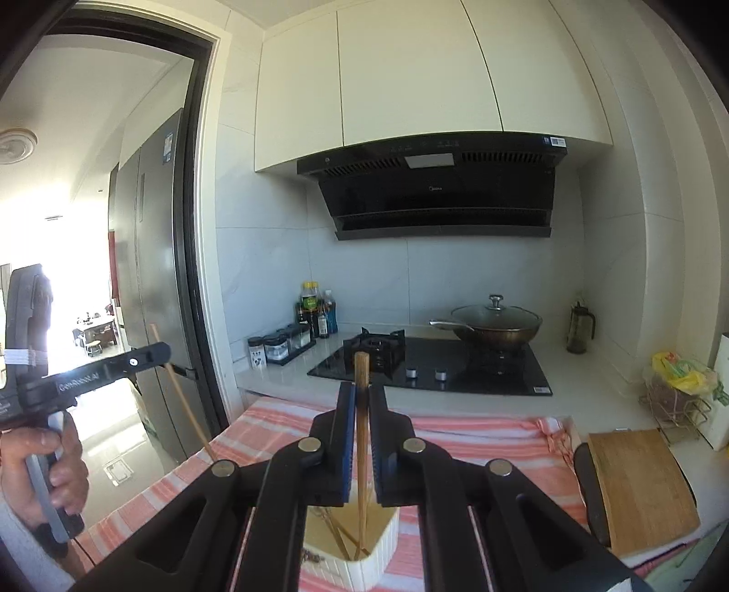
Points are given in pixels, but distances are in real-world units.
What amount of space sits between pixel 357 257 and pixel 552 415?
39.39 inches

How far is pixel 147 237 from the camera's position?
89.8 cm

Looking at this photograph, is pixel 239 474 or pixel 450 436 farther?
pixel 450 436

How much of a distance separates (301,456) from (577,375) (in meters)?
0.938

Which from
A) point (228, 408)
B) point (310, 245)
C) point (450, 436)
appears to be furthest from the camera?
point (310, 245)

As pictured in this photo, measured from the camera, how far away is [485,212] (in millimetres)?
895

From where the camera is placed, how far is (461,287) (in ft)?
3.637

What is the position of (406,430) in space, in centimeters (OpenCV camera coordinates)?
(1.6, 4.0, 8.9)

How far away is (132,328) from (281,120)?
1.272m

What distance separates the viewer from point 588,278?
32.32 inches

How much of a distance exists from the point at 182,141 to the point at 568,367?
59.88 inches

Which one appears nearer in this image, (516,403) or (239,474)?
(239,474)

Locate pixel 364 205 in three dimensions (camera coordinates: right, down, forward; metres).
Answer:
(0.017, -0.423, 1.023)

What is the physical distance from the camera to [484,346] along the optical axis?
29.92 inches

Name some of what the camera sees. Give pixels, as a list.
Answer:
- cream holder [365, 563]

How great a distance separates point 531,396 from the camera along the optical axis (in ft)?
2.044

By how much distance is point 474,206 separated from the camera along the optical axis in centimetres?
88.9

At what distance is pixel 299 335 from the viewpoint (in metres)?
1.100
